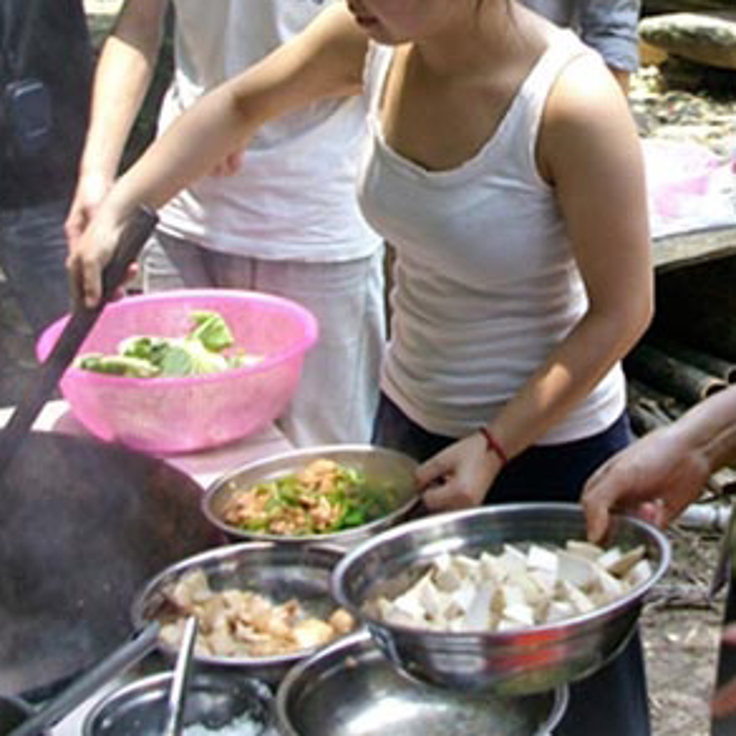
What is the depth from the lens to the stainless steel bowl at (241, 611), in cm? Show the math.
Edges: (132, 620), (353, 621)
Actual span parallel to the image plane ≈ 25.3 cm
Span in pixels = √((353 - 132)² + (621 - 620)²) = 221 px
Focal length ≈ 1330 px
Depth = focal length · actual span / span in pixels = 1330 · 25.3 / 221 = 152.3 cm
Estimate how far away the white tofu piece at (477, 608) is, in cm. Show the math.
Edges: (484, 584), (476, 632)
Actual span parallel to the image plane ≈ 4.7 cm
Span in pixels = √((484 - 476)² + (632 - 584)²) = 49 px
Depth = focal length · actual span / span in pixels = 1330 · 4.7 / 49 = 127.6 cm
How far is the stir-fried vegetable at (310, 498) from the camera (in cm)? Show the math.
Edges: (226, 524), (393, 486)
Actual span parallel to the image plane ≈ 21.7 cm
Span in pixels = √((393 - 226)² + (524 - 486)²) = 171 px
Depth = focal length · actual span / span in pixels = 1330 · 21.7 / 171 = 168.8 cm
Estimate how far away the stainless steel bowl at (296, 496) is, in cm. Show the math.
Edges: (202, 496), (419, 494)
Actual span parallel to the image plane ≈ 28.6 cm
Span in pixels = √((419 - 202)² + (496 - 494)²) = 217 px
Depth = focal length · actual span / span in pixels = 1330 · 28.6 / 217 = 175.3 cm
